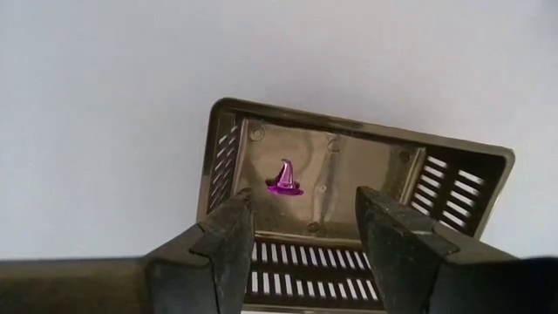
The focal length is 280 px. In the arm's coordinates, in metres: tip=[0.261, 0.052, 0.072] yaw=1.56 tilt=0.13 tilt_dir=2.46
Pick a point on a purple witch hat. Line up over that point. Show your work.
Purple witch hat: pixel (283, 180)
Going straight down, the gripper lands at: (286, 157)
Gap right in the image: about -0.002 m
Gap up in the image: about -0.014 m
Image right, in the arm's axes = (cos(yaw), sin(yaw)) = (cos(1.56), sin(1.56)) = (0.011, 1.000)
Image up, in the arm's axes = (-sin(yaw), cos(yaw)) = (-1.000, 0.011)
Move = gap right * image right + gap up * image up = -0.002 * (0.011, 1.000) + (-0.014) * (-1.000, 0.011) = (0.014, -0.002) m
Target = tip + move = (0.261, 0.052) + (0.014, -0.002) = (0.275, 0.050) m
Length of the move = sqrt(0.014^2 + (-0.002)^2) = 0.014 m
Lined up before moving (within 0.02 m)? 0.014 < 0.02, so yes
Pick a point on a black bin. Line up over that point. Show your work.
Black bin: pixel (349, 187)
Going straight down, the gripper lands at: (286, 157)
Gap right in the image: about 0.043 m
Gap up in the image: about -0.023 m
Image right, in the arm's axes = (cos(yaw), sin(yaw)) = (cos(1.56), sin(1.56)) = (0.011, 1.000)
Image up, in the arm's axes = (-sin(yaw), cos(yaw)) = (-1.000, 0.011)
Move = gap right * image right + gap up * image up = 0.043 * (0.011, 1.000) + (-0.023) * (-1.000, 0.011) = (0.023, 0.043) m
Target = tip + move = (0.261, 0.052) + (0.023, 0.043) = (0.284, 0.095) m
Length of the move = sqrt(0.023^2 + 0.043^2) = 0.049 m
Lined up before moving (within 0.02 m)? 0.049 >= 0.02, so no
